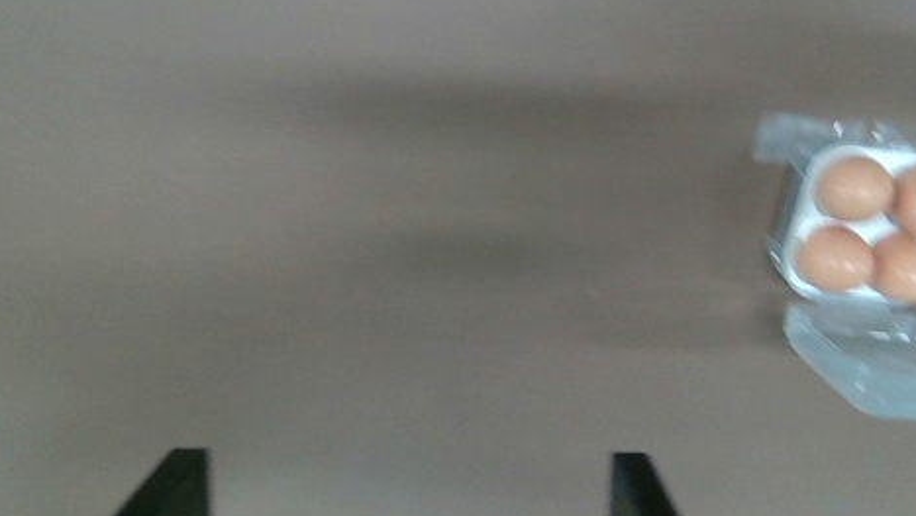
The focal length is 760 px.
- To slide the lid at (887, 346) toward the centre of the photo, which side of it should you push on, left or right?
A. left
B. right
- B
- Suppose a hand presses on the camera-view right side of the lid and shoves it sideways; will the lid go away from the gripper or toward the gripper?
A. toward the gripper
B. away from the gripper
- A
